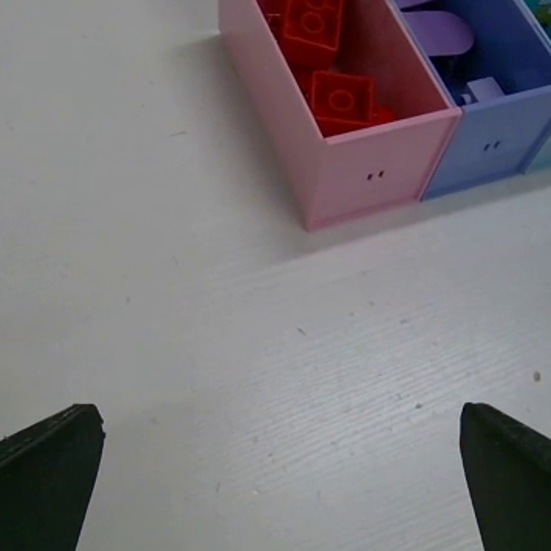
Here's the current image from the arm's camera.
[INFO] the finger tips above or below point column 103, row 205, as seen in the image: Below.
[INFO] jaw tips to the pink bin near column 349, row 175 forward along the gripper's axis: 7.4 in.
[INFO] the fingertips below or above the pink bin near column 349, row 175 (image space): Below.
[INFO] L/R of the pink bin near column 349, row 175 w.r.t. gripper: Right.
